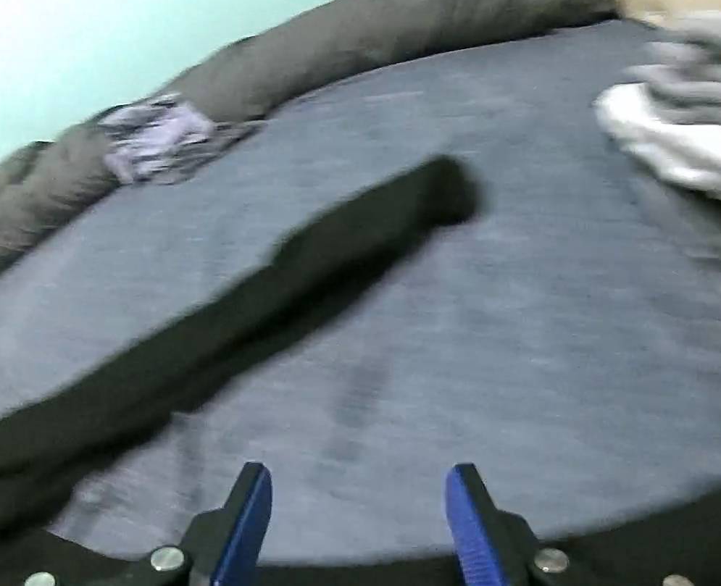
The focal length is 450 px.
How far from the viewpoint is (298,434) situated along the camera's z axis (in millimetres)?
315

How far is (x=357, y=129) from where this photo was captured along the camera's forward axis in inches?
27.15

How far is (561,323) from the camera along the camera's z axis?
30.7cm

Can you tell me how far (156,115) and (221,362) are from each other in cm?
75.6

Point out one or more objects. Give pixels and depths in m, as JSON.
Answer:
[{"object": "rolled blanket", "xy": [361, 39], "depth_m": 0.824}, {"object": "black garment", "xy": [228, 313], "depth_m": 0.405}]

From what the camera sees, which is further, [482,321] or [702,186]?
[482,321]

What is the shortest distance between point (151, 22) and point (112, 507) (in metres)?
1.238

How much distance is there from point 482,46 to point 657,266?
723mm

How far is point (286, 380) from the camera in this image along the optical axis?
355 mm

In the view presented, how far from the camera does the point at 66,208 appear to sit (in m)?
0.893

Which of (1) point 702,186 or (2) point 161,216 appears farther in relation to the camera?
(2) point 161,216

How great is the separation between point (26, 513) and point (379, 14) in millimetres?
1018

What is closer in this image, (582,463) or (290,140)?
(582,463)

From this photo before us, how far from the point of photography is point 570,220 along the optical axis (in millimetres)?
383

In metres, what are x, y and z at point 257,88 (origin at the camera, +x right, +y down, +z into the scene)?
(-0.215, -0.445, 0.864)

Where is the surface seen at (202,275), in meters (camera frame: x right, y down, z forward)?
(-0.191, -0.025, 0.517)

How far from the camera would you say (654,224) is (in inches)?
13.44

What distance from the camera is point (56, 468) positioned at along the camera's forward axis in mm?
346
